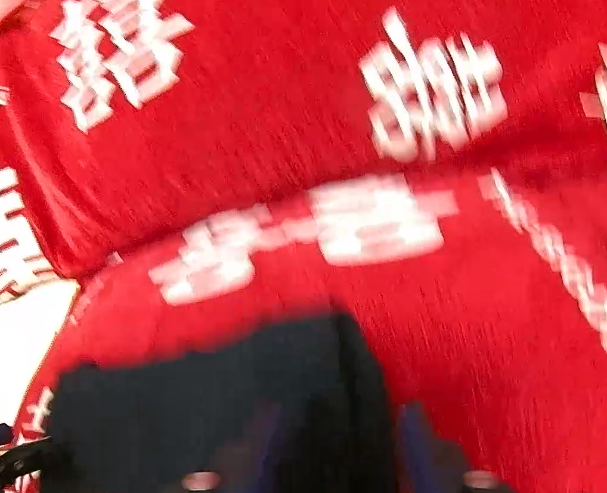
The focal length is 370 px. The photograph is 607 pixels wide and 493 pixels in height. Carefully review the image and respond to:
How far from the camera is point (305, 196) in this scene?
50.3 centimetres

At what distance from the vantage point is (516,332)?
22.7 centimetres

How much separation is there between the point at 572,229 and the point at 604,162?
164mm

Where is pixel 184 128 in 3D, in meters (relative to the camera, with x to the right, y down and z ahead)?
(-0.158, -0.162, 0.456)

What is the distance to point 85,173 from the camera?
498 mm

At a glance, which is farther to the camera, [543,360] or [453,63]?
[453,63]

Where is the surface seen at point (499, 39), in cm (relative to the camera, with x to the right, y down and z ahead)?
(23.5, -28.2, 36.9)

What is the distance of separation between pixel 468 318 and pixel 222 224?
0.38 metres

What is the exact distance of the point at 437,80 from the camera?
0.40 metres

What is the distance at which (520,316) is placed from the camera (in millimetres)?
237

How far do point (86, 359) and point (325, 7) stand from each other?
1.651 ft

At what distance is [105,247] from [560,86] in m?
0.72

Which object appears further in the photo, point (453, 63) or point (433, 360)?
point (453, 63)

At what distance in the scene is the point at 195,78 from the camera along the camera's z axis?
1.417 feet

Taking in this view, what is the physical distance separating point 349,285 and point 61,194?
1.682 feet

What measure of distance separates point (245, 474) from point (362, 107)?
0.42 metres

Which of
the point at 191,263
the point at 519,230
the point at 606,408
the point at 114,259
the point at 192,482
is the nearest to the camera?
the point at 192,482

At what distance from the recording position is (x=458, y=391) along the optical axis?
0.675 feet

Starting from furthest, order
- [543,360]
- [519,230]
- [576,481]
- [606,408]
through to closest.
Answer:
[519,230], [543,360], [606,408], [576,481]

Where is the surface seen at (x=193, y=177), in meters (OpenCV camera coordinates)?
(-0.151, -0.098, 0.487)

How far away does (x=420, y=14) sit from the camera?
1.232ft

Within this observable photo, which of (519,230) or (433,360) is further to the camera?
(519,230)

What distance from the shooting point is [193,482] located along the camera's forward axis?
69 mm
